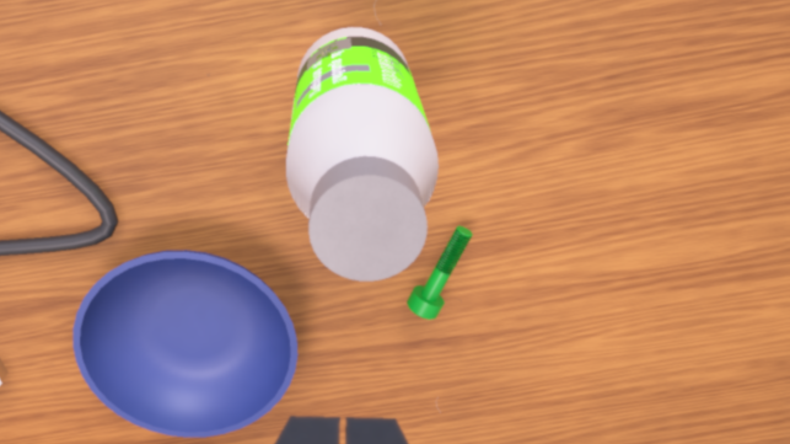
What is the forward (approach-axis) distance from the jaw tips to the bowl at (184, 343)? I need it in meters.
0.225 meters
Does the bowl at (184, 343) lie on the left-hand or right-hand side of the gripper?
Left
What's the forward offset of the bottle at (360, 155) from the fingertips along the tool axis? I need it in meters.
0.113 meters
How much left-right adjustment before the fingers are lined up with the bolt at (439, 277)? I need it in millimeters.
Right 39 millimeters
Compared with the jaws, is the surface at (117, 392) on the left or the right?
Left
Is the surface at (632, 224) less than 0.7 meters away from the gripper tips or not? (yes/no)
Yes
